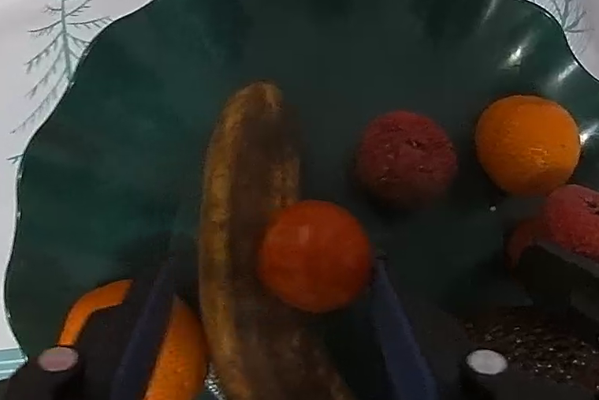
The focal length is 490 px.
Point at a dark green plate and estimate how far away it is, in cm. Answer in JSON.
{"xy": [358, 29], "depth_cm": 17.5}
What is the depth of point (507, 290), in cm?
15.9
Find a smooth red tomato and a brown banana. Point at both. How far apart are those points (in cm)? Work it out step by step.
Smooth red tomato: at (314, 250), depth ≈ 11.8 cm
Brown banana: at (288, 396), depth ≈ 12.2 cm
Offset across the image ≈ 4.4 cm
Depth offset = 12.2 - 11.8 = 0.4 cm
Total distance = √(offset across the image² + depth offset²) = √(4.4² + 0.4²) = 4.4 cm
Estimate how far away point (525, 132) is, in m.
0.145
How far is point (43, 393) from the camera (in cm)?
6.7
